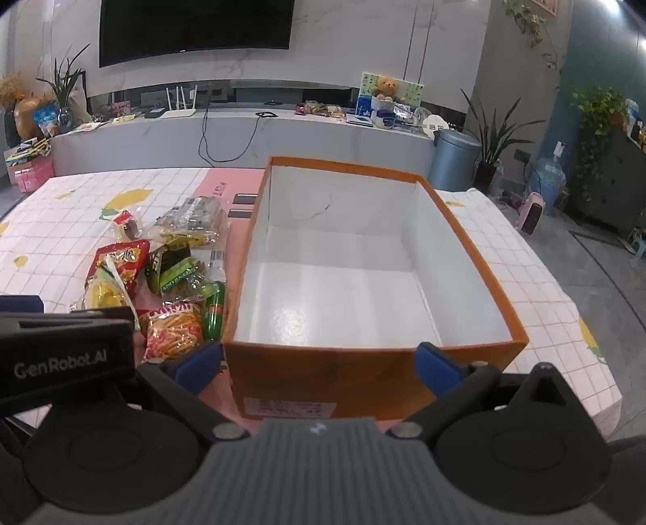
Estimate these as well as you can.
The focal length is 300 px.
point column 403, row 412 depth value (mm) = 222
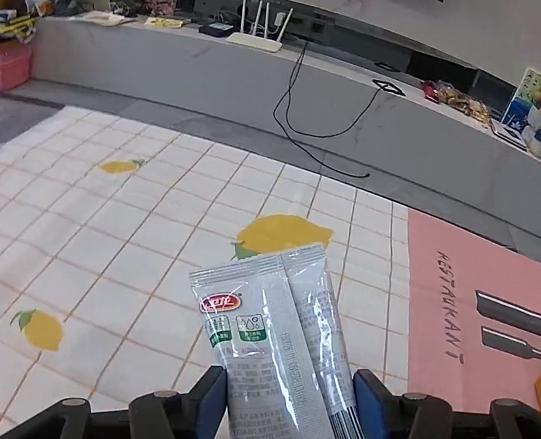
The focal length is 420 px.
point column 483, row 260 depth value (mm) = 473
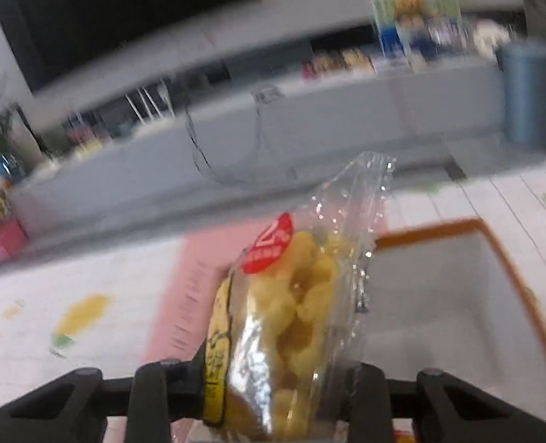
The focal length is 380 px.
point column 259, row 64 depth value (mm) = 1585
